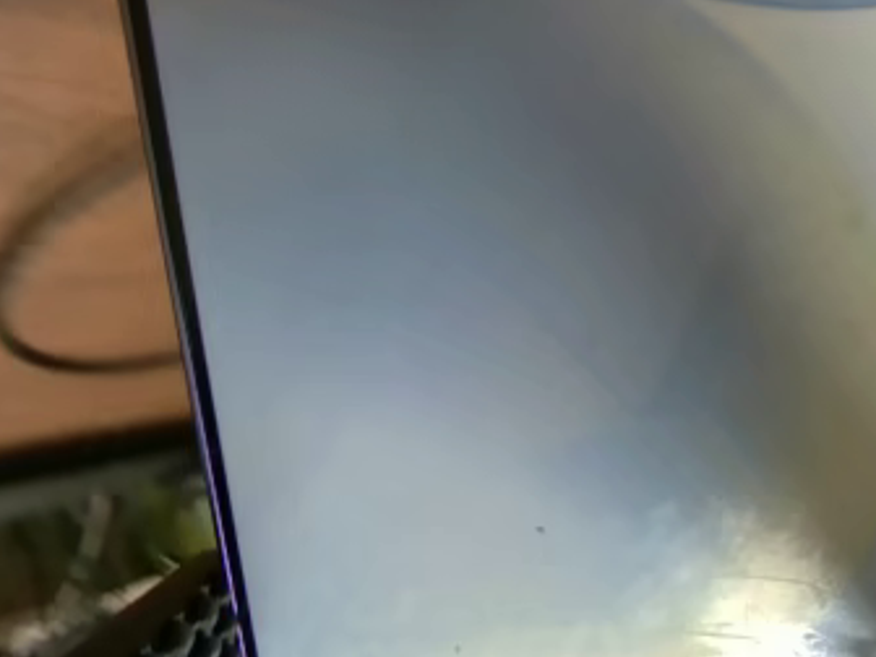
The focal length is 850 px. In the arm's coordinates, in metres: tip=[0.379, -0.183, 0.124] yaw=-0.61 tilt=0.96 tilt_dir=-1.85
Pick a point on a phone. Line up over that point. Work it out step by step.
Phone: at (611, 92)
Spot straight below the gripper: (549, 598)
Offset right in the image ~ 0.022 m
Offset up in the image ~ 0.040 m
Image right, in the arm's axes = (cos(yaw), sin(yaw)) = (cos(-0.61), sin(-0.61)) = (0.820, -0.573)
Image up, in the arm's axes = (-sin(yaw), cos(yaw)) = (0.573, 0.820)
Move = offset right * image right + offset up * image up = 0.022 * (0.820, -0.573) + 0.040 * (0.573, 0.820) = (0.041, 0.020) m
Target = tip + move = (0.379, -0.183) + (0.041, 0.020) = (0.420, -0.163) m
Length of the move = sqrt(0.041**2 + 0.020**2) = 0.046 m
Lined up already (within 0.02 m)? 0.046 >= 0.02, so no
